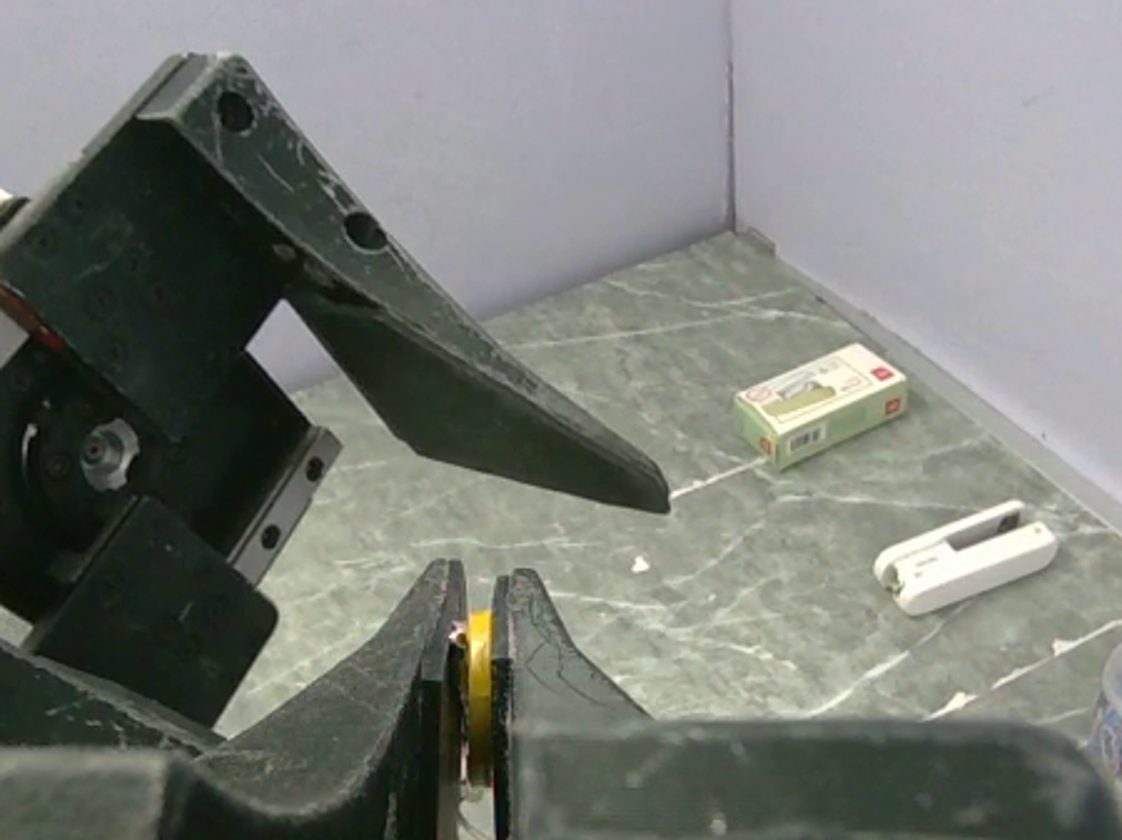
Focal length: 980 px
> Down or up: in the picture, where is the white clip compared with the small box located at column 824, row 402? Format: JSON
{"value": "down"}
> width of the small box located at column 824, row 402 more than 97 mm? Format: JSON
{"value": false}
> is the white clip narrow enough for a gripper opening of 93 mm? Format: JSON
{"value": true}
